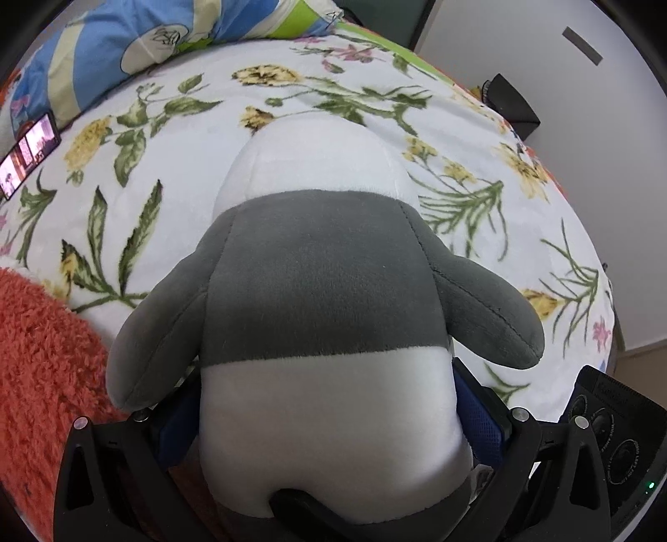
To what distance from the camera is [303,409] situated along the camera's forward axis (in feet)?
0.239

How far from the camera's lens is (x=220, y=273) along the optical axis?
0.090 metres

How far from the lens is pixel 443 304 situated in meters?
0.094

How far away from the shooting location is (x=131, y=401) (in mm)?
61

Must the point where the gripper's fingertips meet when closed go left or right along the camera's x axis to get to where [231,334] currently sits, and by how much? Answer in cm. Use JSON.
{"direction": "left", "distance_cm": 3.4}

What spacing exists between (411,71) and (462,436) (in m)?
0.431

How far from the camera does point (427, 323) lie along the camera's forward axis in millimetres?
89

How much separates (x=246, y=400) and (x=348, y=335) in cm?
4.0

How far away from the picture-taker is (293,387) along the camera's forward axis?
2.96 inches

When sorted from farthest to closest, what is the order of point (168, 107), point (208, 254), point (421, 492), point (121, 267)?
point (168, 107) > point (121, 267) > point (208, 254) > point (421, 492)

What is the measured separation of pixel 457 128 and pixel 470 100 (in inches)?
4.66

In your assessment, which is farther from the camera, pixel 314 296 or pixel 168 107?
pixel 168 107

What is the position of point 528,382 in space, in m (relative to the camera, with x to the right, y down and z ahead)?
(0.173, 0.086, 0.163)

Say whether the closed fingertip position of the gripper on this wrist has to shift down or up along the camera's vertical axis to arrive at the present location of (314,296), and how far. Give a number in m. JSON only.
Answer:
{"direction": "up", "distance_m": 0.031}

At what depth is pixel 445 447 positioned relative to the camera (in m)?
0.071

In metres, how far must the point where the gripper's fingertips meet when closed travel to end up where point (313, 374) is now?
0.054

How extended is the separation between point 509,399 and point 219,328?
0.213 metres

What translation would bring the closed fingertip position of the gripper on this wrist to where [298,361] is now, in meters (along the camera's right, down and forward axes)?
(-0.010, -0.010, -0.052)

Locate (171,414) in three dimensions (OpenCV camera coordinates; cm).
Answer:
(-5.4, 4.4, 6.6)

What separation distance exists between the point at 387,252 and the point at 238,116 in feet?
0.703

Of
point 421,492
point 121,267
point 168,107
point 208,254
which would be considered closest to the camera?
point 421,492

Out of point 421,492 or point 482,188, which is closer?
point 421,492

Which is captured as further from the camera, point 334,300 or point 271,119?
point 271,119

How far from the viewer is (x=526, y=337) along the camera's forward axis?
0.071 m

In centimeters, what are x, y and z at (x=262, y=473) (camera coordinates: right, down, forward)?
(-2.3, 6.2, 6.5)

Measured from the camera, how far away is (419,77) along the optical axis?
26.7cm

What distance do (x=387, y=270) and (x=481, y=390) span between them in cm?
5.8
